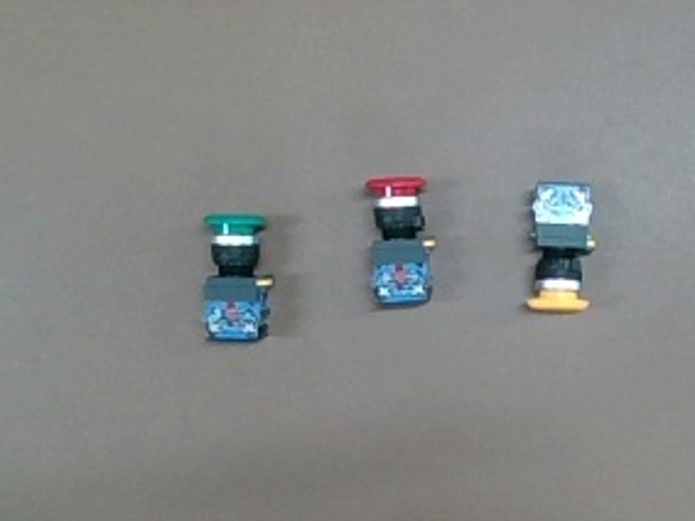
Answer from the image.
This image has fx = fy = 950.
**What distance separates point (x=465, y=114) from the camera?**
About 61.2 cm.

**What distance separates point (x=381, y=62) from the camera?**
About 62.1 cm.

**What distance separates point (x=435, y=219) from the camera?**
About 61.5 cm.

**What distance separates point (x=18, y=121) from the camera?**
About 66.0 cm.

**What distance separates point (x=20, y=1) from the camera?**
About 66.0 cm.

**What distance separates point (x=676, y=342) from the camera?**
About 58.7 cm.

